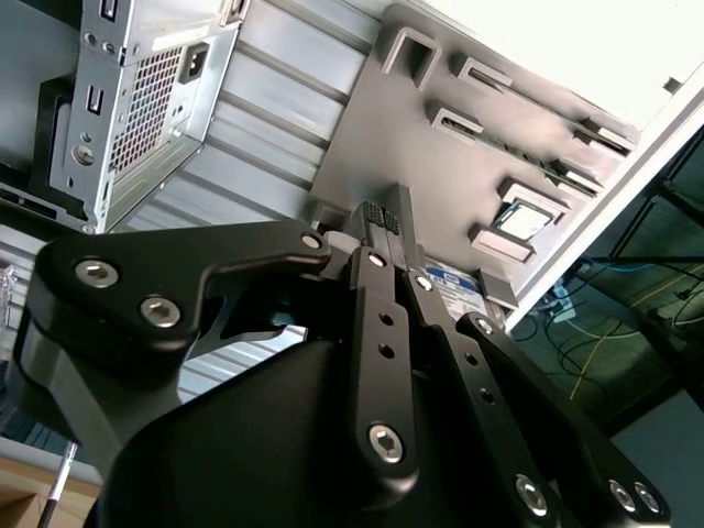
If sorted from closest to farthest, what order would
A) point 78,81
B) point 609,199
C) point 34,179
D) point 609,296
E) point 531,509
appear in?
point 531,509 → point 78,81 → point 34,179 → point 609,199 → point 609,296

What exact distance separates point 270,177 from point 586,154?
0.26 m

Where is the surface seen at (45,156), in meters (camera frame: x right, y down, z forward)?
(-0.136, -0.047, 0.192)

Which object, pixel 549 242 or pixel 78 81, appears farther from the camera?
pixel 549 242

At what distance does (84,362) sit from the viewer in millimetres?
70

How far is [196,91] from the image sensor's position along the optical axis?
0.32m

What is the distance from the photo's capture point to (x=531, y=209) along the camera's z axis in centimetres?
35.5

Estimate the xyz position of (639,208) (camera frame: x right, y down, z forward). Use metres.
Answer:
(0.824, -0.154, 1.229)

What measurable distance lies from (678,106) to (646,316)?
1.36m

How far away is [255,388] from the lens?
0.237 feet

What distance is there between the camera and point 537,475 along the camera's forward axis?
0.07 meters

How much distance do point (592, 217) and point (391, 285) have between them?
332 mm

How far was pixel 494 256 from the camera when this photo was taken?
39.6cm

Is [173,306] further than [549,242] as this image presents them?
No

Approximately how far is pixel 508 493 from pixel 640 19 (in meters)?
0.35

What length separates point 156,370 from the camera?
0.230 feet

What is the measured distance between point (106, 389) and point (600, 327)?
5.501 feet

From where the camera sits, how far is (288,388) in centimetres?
7.5

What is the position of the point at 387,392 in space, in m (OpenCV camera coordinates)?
(0.006, 0.022, 0.075)

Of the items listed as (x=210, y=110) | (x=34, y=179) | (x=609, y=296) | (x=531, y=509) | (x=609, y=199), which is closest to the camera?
(x=531, y=509)

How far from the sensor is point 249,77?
330mm

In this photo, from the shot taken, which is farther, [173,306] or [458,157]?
[458,157]

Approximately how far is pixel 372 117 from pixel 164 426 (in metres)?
0.31
